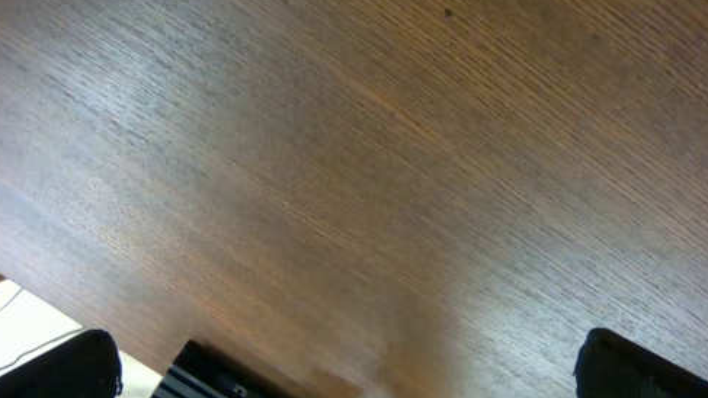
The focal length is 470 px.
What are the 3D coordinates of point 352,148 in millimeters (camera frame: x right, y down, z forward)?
(-1, -23, 212)

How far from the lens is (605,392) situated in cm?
8.6

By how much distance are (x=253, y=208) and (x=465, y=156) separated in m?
0.11

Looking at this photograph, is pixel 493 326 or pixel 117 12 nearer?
pixel 117 12

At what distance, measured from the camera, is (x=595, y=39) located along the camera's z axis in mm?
163

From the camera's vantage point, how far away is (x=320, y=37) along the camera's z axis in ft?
0.62

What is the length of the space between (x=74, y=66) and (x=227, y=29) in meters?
0.09

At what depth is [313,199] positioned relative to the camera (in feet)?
0.76

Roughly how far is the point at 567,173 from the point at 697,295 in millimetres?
82

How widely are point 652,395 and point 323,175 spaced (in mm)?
167

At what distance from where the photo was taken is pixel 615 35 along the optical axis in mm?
161

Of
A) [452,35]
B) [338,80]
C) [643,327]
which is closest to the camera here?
[452,35]

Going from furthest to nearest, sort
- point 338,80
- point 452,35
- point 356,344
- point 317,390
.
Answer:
point 317,390 > point 356,344 > point 338,80 > point 452,35

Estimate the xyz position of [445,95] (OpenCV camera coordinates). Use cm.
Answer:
(3.7, -4.2, 18.8)

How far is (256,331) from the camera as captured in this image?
0.29 metres

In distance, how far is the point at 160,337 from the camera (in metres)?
0.33

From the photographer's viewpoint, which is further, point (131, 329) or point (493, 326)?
point (131, 329)

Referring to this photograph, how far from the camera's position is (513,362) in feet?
0.82

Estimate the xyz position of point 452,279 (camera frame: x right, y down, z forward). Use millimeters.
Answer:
(49, 40, 234)

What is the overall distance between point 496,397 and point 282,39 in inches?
8.75

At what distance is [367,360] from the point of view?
0.925 feet

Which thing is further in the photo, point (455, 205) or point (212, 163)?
point (212, 163)
